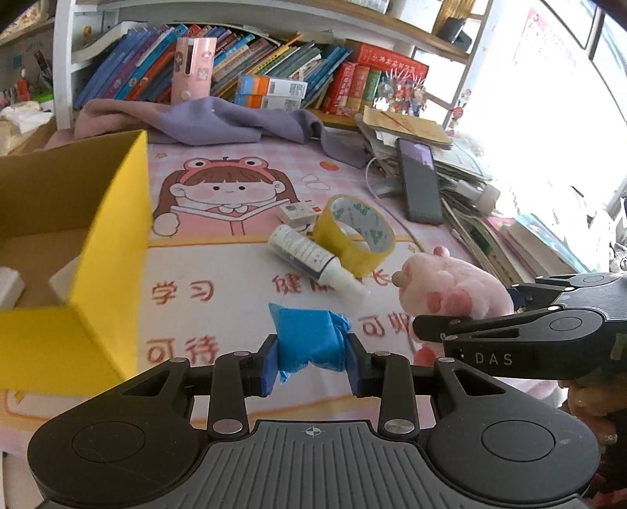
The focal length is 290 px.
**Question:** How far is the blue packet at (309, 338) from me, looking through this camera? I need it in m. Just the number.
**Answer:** 0.139

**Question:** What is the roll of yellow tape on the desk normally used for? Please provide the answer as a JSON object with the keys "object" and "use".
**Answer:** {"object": "roll of tape", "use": "sealing boxes and sticking things together"}

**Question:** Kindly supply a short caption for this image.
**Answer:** Gripper at work over a cluttered study desk

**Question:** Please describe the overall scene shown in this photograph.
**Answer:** A gripper with black jaws holds a small item above a cluttered desk covered by a decorated pink mat. An open box stands on the left, while a phone, piles of papers and a plush toy occupy the right. Behind them, a shelf is filled with a row of books.

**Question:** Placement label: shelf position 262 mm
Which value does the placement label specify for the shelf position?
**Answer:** 262 mm

